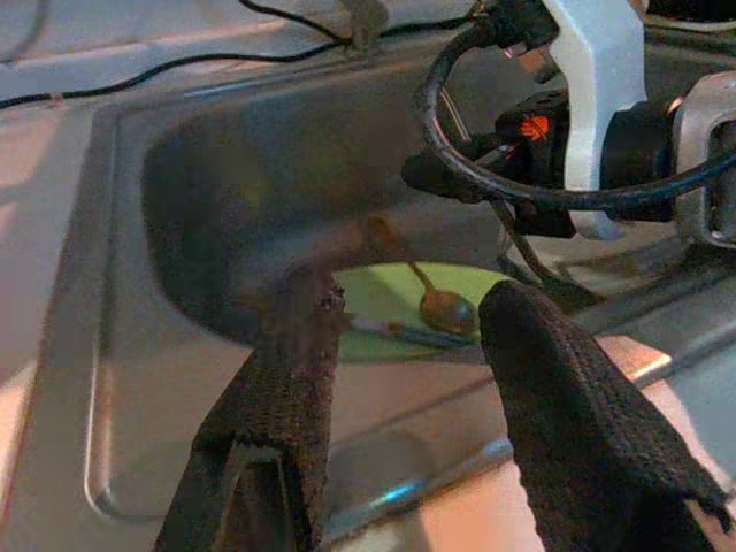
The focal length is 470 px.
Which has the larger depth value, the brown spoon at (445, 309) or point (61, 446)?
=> the brown spoon at (445, 309)
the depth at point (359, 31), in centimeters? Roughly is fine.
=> 43 cm
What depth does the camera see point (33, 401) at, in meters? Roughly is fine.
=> 0.13 m
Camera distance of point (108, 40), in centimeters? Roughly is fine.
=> 40 cm
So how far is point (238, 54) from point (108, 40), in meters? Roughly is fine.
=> 0.11 m
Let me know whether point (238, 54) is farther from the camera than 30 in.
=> no
